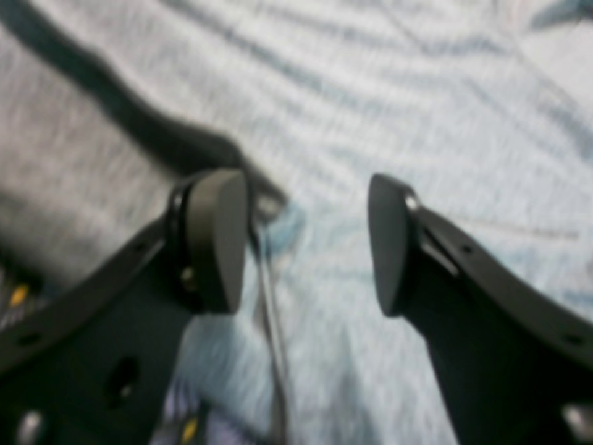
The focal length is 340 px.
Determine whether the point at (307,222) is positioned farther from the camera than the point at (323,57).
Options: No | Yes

No

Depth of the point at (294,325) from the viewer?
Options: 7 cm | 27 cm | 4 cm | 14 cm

14 cm

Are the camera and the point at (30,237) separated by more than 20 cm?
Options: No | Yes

No

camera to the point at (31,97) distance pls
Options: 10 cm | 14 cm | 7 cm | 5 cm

14 cm

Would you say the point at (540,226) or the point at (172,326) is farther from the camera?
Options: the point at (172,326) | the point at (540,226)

the point at (540,226)

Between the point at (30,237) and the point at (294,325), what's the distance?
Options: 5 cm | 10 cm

10 cm

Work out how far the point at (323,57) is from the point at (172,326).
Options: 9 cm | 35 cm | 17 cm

17 cm

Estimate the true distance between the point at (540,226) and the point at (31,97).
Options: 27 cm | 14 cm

27 cm

